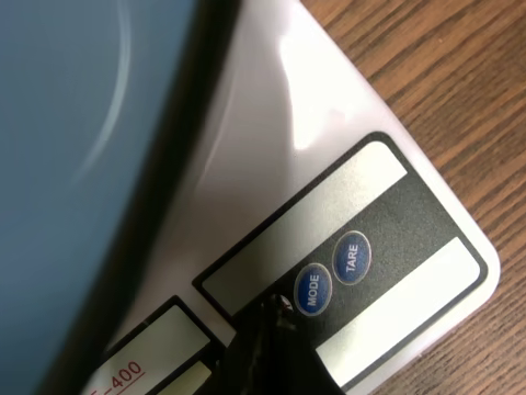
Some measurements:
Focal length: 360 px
1. Could you tell me the width of the tare button near 352,251? I need it in cm. Just the number.
1.1
2. How far does the tare button near 352,251 extend at its longest? I need it in cm. Just the number.
1.5
3. Estimate how far the scale near 320,217 lies from the tare button near 352,251 in the physical scene. I need it in cm. Just the number.
1.4
4. What's the distance from my viewpoint to the tare button near 352,251? I need it in cm. Just the number.
10.1
